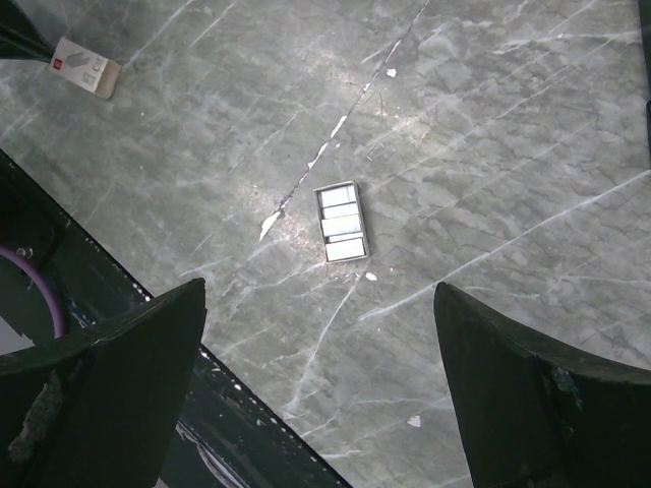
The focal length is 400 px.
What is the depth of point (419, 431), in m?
0.28
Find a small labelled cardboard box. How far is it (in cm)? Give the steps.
Position in the image: (84, 68)
Edge pixels: (54, 54), (115, 83)
Apparent size = √((115 − 54)² + (83 − 54)²) = 68 px
Actual size ≈ 5.8 cm
Distance = focal length × actual size ÷ apparent size = 400 × 5.8 ÷ 68 = 34.1 cm
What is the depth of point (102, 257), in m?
0.35
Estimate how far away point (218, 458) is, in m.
0.32
